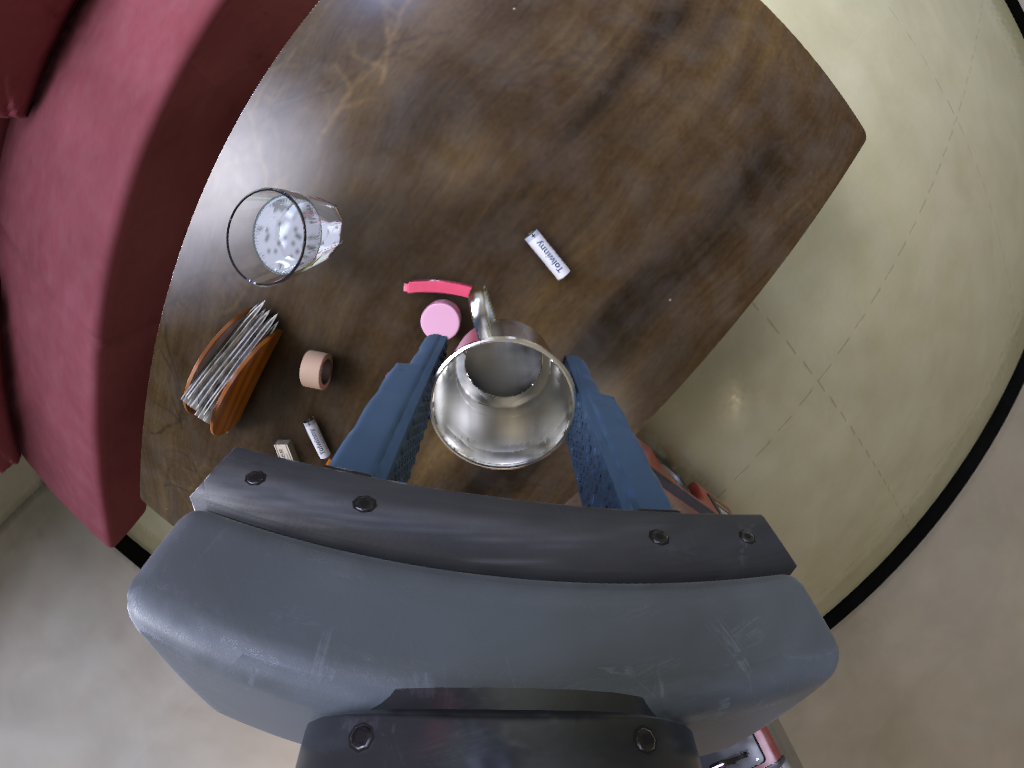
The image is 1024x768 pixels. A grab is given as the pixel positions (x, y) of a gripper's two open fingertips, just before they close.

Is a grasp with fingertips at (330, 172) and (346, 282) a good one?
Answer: No

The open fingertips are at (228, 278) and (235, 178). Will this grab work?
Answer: No

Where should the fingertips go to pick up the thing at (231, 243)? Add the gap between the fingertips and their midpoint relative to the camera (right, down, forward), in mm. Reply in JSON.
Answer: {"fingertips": [[300, 183], [306, 280]], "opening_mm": 90, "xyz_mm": [-186, -135, 304]}

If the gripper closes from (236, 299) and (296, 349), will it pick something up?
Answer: No

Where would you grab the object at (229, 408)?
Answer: [[208, 324], [267, 376]]

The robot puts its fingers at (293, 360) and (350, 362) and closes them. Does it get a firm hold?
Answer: Yes

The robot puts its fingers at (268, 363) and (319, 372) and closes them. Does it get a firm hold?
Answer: No

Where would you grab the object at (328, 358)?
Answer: [[297, 362], [345, 368]]

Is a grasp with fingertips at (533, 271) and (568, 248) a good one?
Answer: Yes

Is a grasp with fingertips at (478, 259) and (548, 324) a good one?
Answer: No

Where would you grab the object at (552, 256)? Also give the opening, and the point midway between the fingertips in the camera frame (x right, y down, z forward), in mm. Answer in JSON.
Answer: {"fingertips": [[530, 266], [561, 242]], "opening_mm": 36, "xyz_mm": [31, -118, 350]}

